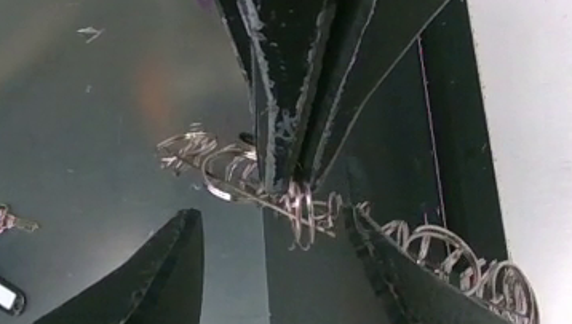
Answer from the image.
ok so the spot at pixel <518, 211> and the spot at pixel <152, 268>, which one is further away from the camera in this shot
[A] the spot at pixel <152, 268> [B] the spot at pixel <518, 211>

B

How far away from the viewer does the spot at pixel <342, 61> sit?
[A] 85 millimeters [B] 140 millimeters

B

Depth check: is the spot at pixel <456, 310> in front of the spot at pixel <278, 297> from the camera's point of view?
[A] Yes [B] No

A

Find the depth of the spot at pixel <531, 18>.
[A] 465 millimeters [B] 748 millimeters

A

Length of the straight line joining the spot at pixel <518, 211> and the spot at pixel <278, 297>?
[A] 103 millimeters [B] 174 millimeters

B

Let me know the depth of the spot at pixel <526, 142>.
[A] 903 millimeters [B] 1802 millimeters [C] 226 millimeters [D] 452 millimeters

D

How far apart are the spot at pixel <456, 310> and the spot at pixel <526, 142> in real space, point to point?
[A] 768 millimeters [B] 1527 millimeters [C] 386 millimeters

C

